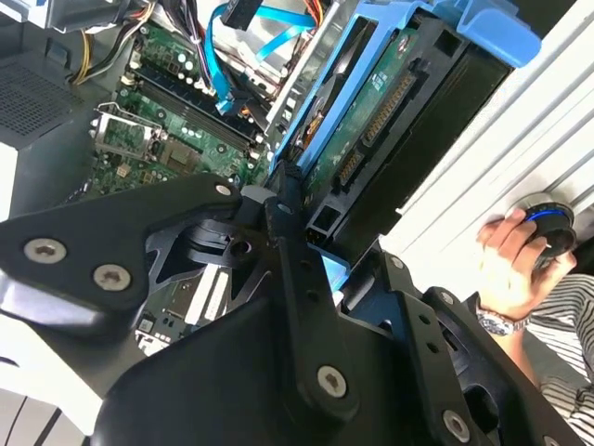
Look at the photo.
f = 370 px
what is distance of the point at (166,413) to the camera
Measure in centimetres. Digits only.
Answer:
5
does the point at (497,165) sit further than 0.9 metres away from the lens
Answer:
No.
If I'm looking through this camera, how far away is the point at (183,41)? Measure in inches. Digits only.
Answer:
14
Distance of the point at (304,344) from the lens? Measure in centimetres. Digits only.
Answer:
7
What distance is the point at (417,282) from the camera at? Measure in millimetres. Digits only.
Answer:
543
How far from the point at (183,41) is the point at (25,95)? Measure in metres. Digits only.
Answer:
0.15
